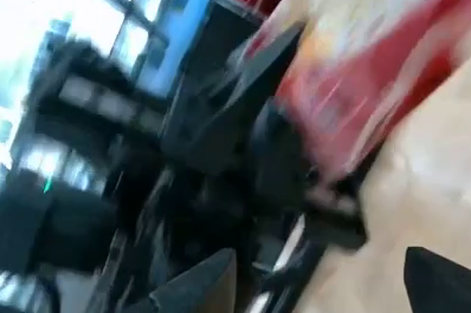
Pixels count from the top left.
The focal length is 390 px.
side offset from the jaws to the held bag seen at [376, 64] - 2 centimetres right
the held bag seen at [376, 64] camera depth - 13 centimetres
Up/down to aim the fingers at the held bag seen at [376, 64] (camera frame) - up
